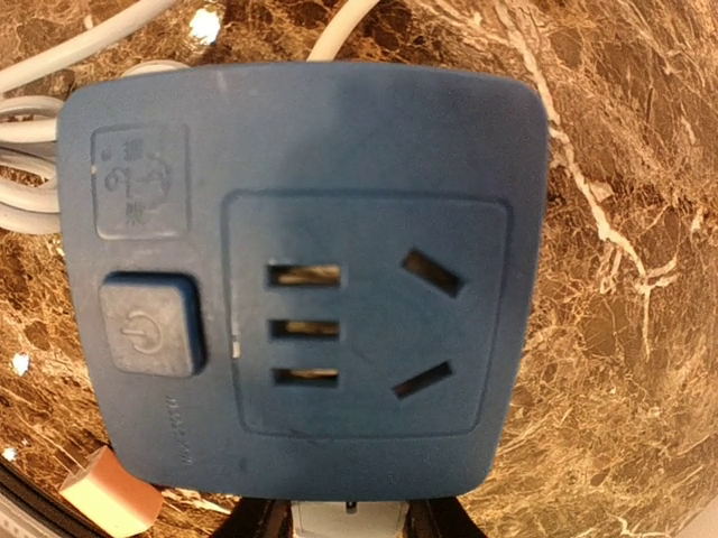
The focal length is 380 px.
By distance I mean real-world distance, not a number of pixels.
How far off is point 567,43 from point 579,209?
6.7 centimetres

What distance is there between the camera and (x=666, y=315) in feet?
0.507

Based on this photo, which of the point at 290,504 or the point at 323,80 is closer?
the point at 323,80

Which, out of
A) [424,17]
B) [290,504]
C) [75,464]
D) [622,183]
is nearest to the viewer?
[290,504]

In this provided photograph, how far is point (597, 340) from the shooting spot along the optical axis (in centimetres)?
15.4

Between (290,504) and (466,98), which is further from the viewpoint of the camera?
(290,504)

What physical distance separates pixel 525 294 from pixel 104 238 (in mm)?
50

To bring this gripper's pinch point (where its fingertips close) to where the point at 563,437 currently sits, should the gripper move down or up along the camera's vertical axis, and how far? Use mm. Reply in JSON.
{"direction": "down", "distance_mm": 39}

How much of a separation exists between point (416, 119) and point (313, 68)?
12 mm

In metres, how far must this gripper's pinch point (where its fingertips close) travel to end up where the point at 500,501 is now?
0.153

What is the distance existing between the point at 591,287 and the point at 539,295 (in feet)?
0.094

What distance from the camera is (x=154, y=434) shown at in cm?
4.6

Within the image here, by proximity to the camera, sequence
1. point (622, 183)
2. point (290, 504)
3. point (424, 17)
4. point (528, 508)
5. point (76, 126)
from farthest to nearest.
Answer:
point (528, 508) → point (622, 183) → point (424, 17) → point (290, 504) → point (76, 126)

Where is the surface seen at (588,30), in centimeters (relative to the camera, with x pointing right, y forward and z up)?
(9.6, 11.2, 9.5)

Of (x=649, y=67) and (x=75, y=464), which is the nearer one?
(x=649, y=67)

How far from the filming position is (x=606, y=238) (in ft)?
0.456

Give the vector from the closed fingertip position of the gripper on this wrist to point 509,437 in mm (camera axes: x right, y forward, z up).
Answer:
(80, 75, -32)

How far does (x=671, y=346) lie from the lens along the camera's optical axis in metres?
0.162

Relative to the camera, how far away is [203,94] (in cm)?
3.5

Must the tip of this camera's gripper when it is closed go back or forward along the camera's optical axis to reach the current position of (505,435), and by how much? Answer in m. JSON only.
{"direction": "forward", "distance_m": 0.074}

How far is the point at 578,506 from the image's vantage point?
0.198 m

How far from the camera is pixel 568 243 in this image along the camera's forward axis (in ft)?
0.455

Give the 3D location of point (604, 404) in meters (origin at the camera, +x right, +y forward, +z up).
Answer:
(0.138, 0.168, -0.073)

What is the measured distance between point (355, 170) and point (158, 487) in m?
0.211

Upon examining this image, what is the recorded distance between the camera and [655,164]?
0.426ft

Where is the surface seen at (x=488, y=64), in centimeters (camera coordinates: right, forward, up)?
(4.9, 11.6, 7.2)

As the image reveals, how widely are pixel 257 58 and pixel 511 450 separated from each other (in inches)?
8.16
